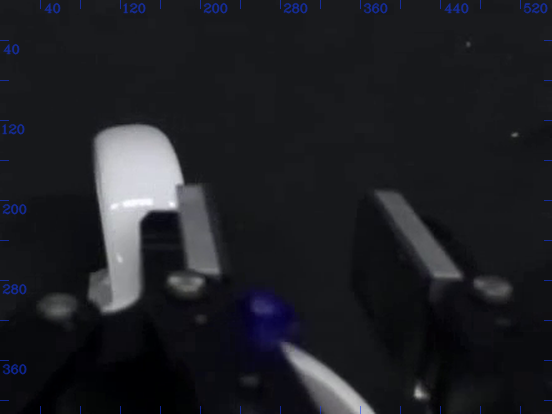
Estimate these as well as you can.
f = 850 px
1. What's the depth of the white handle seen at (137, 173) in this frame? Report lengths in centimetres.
Approx. 17.8 cm
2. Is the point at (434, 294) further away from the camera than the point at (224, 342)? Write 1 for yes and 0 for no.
1
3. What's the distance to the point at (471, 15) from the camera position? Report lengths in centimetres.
Approx. 27.4 cm
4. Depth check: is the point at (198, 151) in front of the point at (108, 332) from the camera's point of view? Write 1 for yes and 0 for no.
0
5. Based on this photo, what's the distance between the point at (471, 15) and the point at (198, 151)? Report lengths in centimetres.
Approx. 9.5 cm
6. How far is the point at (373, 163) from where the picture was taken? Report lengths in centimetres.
Approx. 26.9 cm
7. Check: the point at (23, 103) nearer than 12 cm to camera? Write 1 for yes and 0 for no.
0
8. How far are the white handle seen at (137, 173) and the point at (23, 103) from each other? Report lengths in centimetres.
Approx. 8.3 cm
